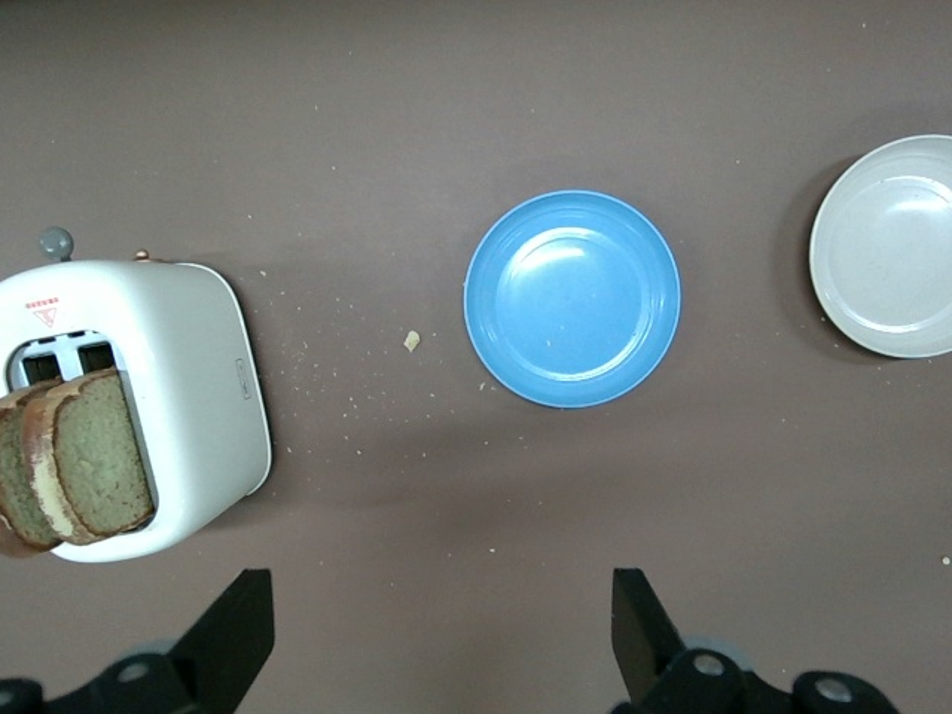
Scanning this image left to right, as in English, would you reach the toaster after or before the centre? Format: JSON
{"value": "before"}
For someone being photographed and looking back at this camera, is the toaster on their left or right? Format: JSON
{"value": "right"}
